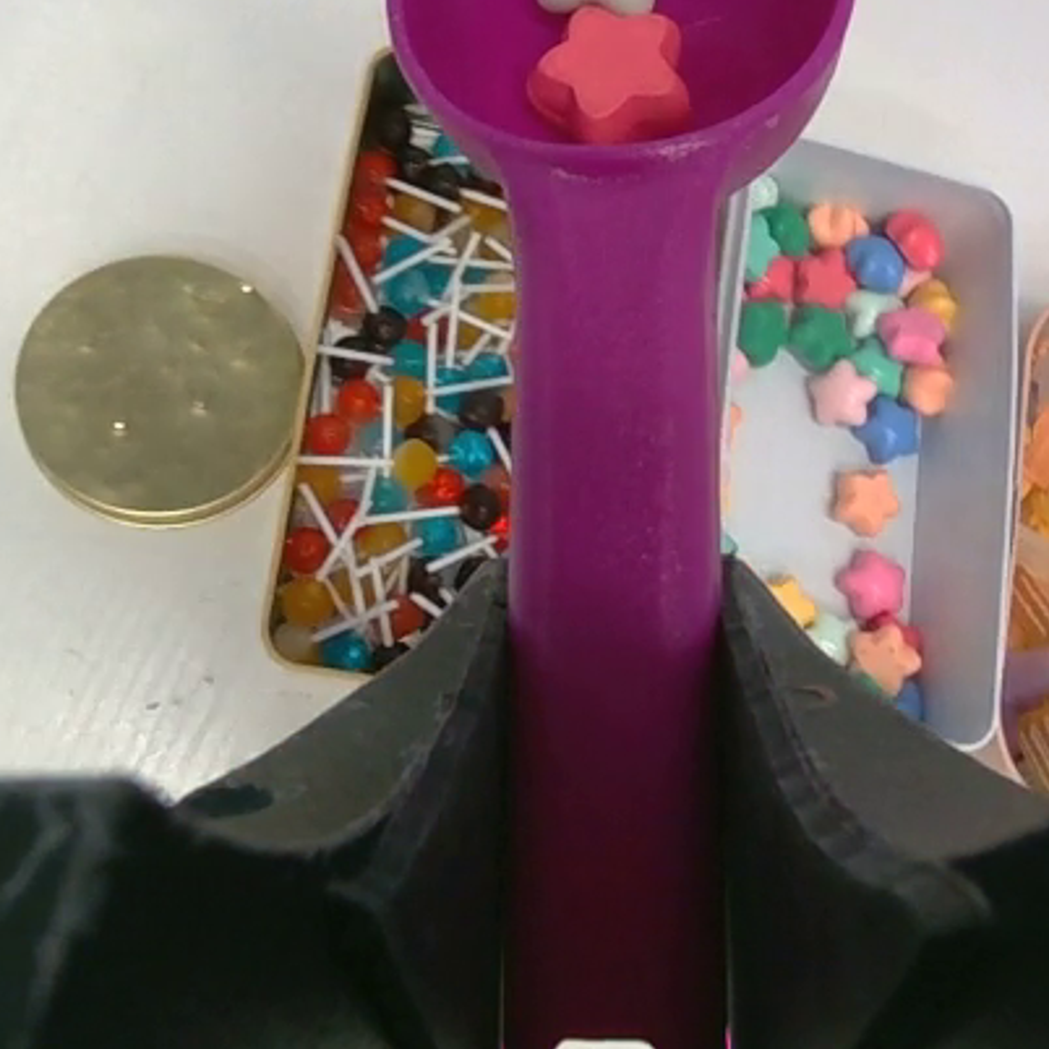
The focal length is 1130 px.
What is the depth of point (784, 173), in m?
0.373
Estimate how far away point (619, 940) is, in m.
0.110
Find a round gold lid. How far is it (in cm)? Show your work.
Location: (160, 353)
Opposite edges: (16, 390), (301, 390)
Apparent size = 301 - 16 = 285 px
True size ~ 8.1 cm
Distance = focal length * true size / apparent size = 1130 * 8.1 / 285 = 32.1 cm
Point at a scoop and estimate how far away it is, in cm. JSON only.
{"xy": [614, 958], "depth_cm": 11.0}
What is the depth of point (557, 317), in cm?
12.0
